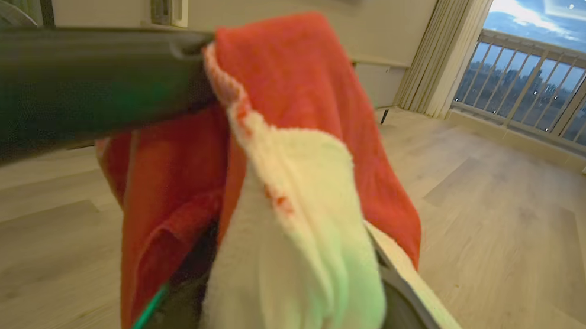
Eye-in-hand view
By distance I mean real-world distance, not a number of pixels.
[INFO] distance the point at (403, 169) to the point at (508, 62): 2.5 meters.
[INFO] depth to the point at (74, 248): 0.8 meters.
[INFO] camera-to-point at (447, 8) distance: 3.1 meters.
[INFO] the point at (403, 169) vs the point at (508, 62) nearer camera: The point at (403, 169).
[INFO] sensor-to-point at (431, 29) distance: 3.3 meters.
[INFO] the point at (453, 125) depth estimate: 3.5 meters.
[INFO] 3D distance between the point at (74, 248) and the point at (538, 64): 4.3 meters.
